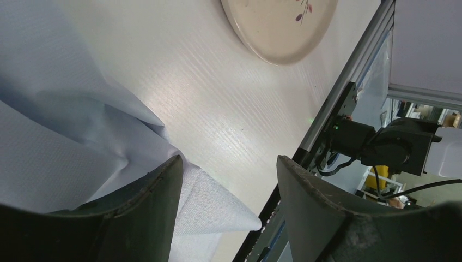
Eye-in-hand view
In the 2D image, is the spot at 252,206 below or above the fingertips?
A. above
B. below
B. below
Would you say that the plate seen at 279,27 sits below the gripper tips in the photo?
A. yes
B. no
B. no
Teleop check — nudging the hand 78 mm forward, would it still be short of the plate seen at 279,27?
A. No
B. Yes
B. Yes
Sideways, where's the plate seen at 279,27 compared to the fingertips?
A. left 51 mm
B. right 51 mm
B. right 51 mm
